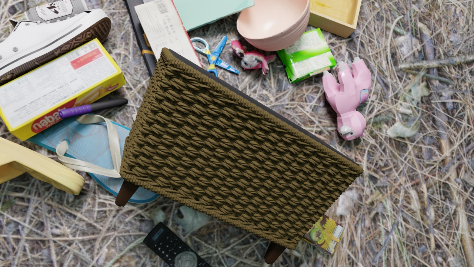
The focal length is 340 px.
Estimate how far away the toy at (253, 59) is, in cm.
70.9
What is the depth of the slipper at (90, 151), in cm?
60.0
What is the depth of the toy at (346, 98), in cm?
71.1
